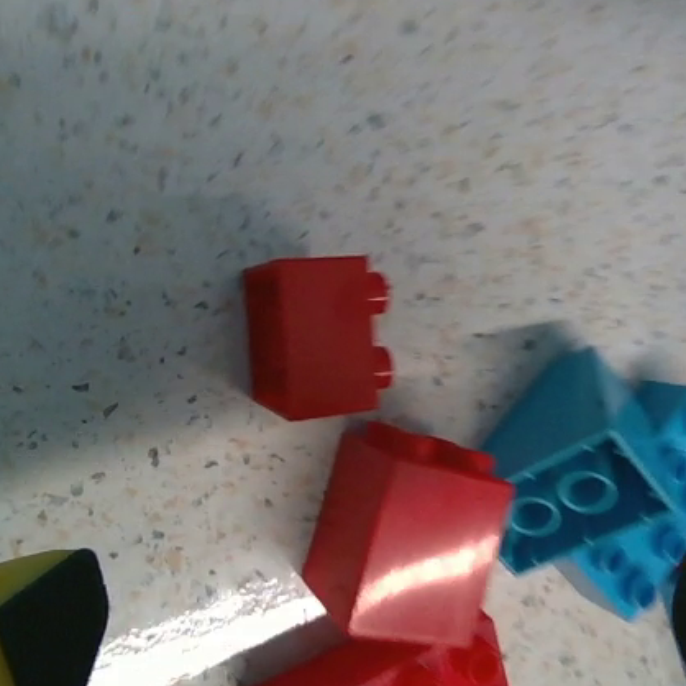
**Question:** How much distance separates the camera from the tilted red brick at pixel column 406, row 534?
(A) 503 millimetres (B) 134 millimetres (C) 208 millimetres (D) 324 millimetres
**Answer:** B

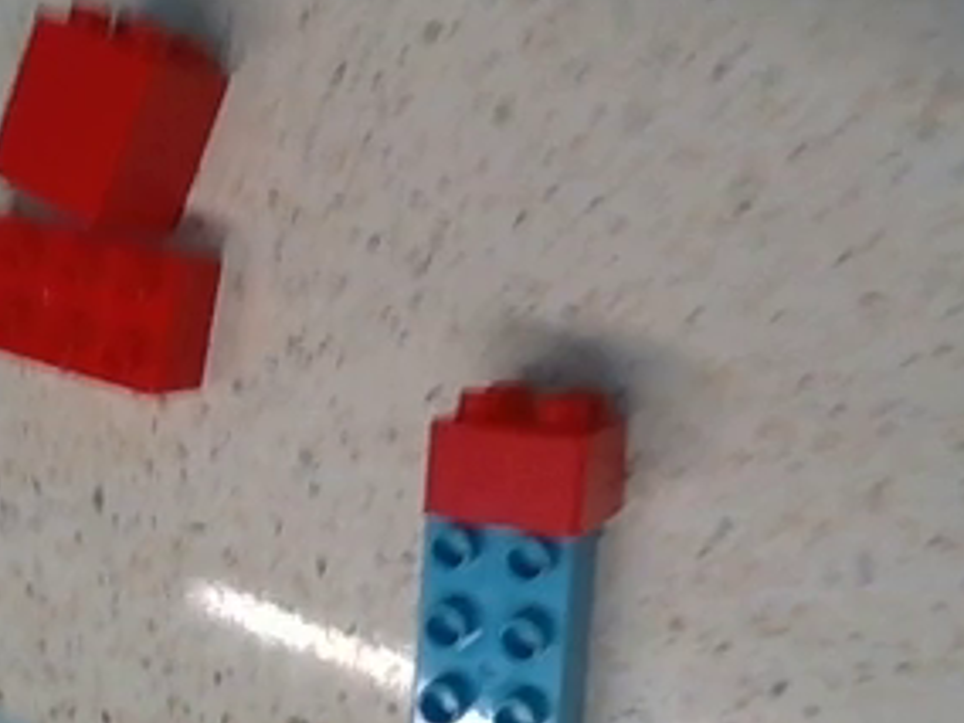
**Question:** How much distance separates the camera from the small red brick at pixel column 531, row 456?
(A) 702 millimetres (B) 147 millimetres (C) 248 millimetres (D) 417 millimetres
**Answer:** C

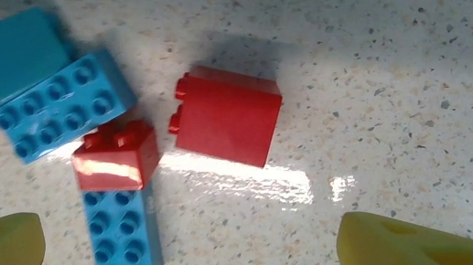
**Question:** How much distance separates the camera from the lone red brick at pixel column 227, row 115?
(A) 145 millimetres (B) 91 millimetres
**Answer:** A

